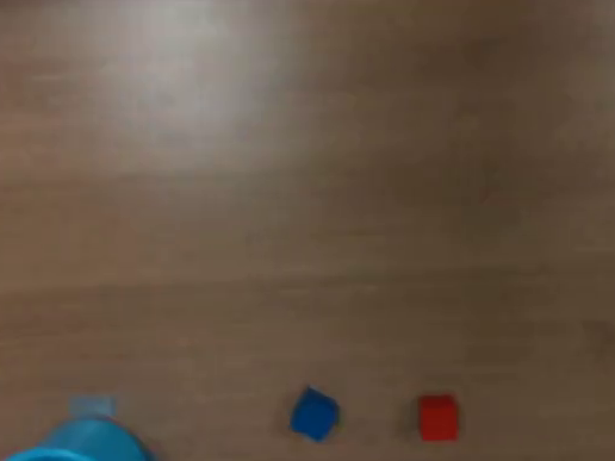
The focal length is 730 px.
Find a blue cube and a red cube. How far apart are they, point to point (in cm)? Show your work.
Blue cube: pixel (316, 410), depth ≈ 51.4 cm
Red cube: pixel (438, 410), depth ≈ 51.4 cm
Gap across the image ≈ 8.6 cm
Depth gap = 51.4 − 51.4 = 0.0 cm
Straight-line distance = √(gap across the image² + depth gap²) = √(8.6² + 0.0²) = 8.6 cm
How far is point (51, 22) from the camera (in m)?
0.487
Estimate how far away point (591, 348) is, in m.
0.530
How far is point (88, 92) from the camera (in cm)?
49.5
